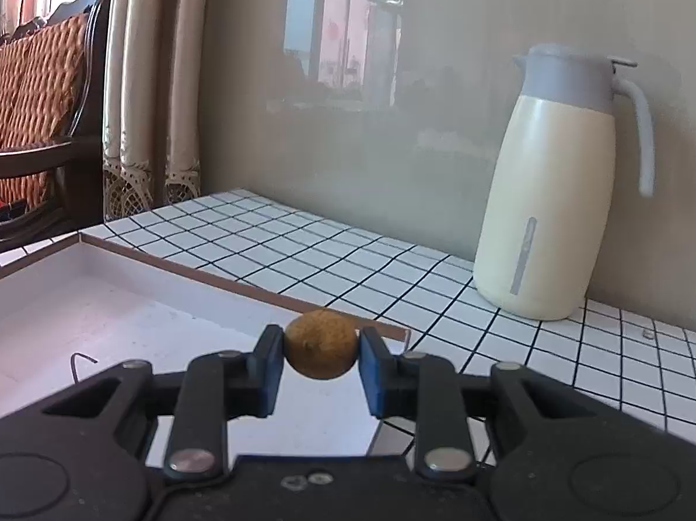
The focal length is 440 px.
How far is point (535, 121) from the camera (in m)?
0.36
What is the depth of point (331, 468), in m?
0.06
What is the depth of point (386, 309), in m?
0.41
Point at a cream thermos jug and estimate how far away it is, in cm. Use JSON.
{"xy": [553, 172], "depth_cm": 35.7}
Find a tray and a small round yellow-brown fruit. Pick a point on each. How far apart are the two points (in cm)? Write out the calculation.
Tray: pixel (87, 304), depth ≈ 34.8 cm
Small round yellow-brown fruit: pixel (320, 346), depth ≈ 13.2 cm
Difference in the image plane ≈ 21.5 cm
Depth difference = 34.8 - 13.2 = 21.6 cm
Straight-line distance = √(difference in the image plane² + depth difference²) = √(21.5² + 21.6²) = 30.5 cm
